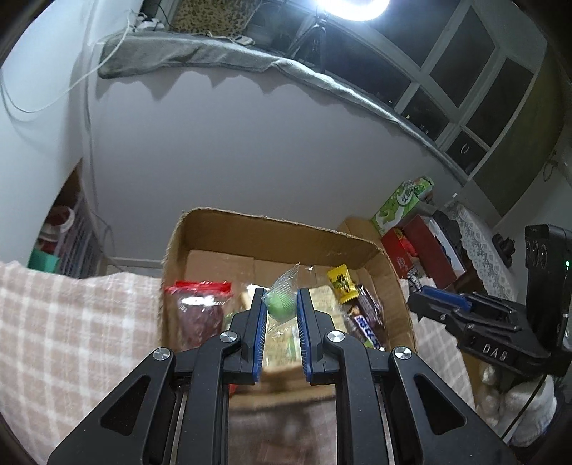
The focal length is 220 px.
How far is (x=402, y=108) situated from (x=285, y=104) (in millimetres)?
1332

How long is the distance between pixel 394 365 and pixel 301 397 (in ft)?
0.55

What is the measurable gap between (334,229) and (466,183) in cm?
78.1

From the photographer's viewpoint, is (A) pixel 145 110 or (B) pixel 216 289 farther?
(A) pixel 145 110

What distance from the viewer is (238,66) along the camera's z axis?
36.4 centimetres

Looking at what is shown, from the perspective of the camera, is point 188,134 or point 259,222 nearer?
point 259,222

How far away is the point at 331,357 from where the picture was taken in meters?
0.07

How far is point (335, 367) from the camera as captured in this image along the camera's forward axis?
6.9 cm

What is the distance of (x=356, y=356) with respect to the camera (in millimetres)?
67

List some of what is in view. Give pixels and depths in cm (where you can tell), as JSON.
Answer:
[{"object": "open cardboard box", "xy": [272, 233], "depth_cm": 24.2}, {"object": "clear wrapper", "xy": [281, 304]}, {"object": "yellow candy", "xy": [342, 284], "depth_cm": 27.0}]

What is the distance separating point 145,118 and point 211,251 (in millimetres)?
419

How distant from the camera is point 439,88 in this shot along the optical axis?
42.78 inches

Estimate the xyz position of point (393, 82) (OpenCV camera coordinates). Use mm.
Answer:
(769, -1068, 1093)

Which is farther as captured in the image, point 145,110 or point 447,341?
point 145,110

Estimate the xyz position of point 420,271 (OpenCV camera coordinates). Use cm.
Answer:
(54.6, 13.3, 73.4)

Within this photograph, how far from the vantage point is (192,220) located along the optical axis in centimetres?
20.5

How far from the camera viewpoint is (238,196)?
67.6 cm

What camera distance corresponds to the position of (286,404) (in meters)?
0.17
